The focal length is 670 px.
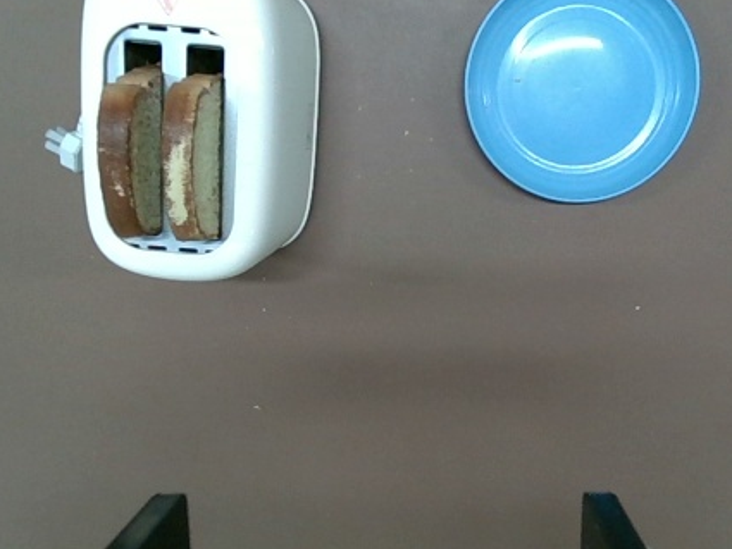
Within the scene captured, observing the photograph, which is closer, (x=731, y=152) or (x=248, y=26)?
(x=248, y=26)

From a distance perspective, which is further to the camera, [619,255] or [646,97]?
[619,255]

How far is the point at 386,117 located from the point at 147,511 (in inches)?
19.34

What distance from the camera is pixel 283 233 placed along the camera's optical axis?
1.747 ft

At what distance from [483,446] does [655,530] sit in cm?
20.1

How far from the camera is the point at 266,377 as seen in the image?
665mm

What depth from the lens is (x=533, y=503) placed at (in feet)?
2.187

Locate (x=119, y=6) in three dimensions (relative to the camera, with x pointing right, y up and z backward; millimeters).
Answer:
(-157, 172, -437)

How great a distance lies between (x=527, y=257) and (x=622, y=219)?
0.093 meters

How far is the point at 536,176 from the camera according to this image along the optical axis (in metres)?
0.575

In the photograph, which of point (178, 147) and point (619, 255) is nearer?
point (178, 147)

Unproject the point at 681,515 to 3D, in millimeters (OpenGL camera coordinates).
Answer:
(319, -245, -652)

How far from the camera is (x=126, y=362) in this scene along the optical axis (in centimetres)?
67.7

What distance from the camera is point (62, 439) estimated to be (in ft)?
2.313

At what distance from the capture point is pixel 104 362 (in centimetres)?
67.9

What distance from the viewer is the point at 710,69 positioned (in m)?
0.550

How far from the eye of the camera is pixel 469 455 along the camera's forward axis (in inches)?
26.03

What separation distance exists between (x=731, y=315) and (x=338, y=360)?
1.232ft

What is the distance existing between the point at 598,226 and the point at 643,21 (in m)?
0.180

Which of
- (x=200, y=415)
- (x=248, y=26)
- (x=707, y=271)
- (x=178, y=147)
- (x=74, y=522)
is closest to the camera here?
(x=178, y=147)

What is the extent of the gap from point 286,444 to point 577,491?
295mm

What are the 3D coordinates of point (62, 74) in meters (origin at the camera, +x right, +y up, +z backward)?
(-0.270, 0.179, -0.617)

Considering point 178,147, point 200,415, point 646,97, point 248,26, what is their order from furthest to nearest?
1. point 200,415
2. point 646,97
3. point 248,26
4. point 178,147
